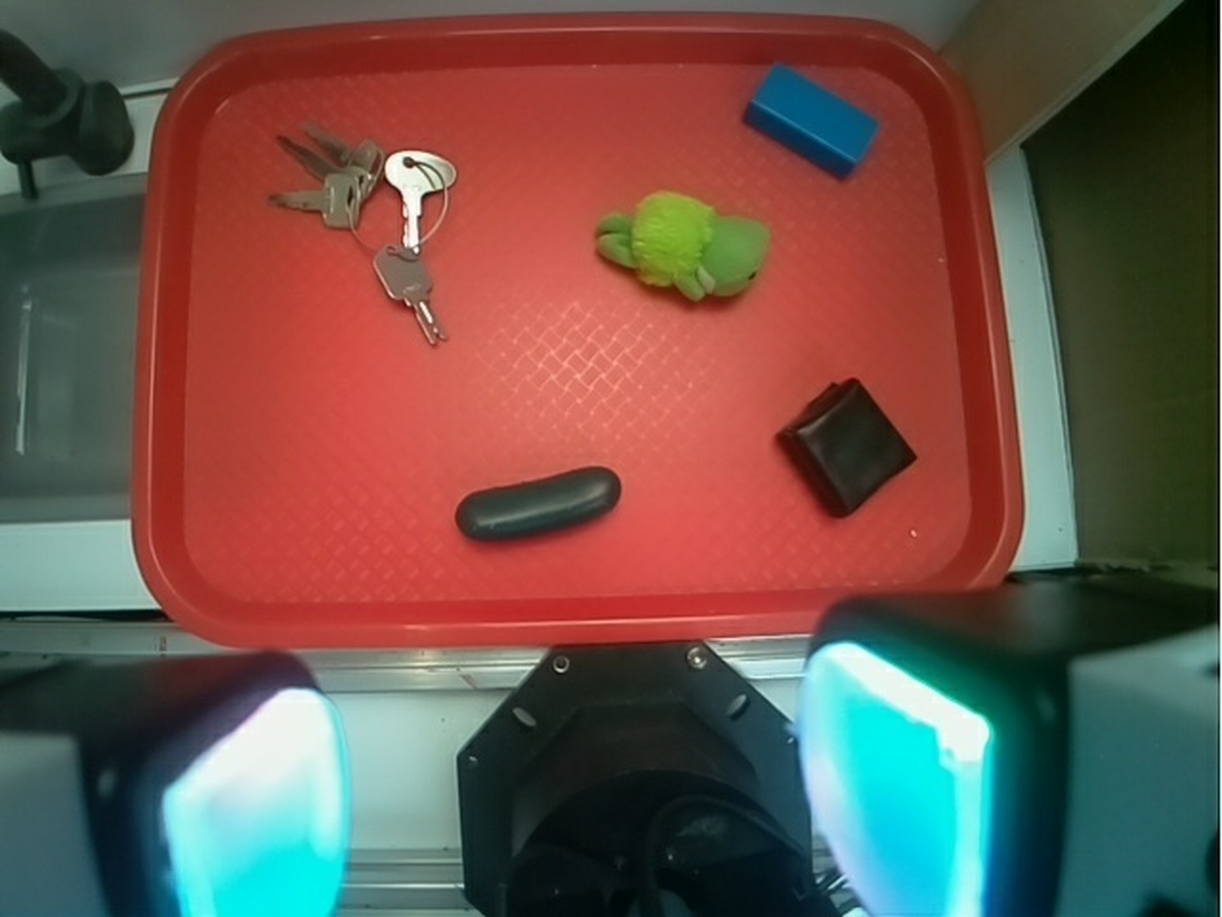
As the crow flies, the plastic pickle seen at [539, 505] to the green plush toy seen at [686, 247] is 123 millimeters.
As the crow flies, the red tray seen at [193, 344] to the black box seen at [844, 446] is 296 millimeters.
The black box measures 44 millimeters across.
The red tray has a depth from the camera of 283 millimeters.
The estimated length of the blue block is 58 millimeters.
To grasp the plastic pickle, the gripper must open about 22 millimeters.
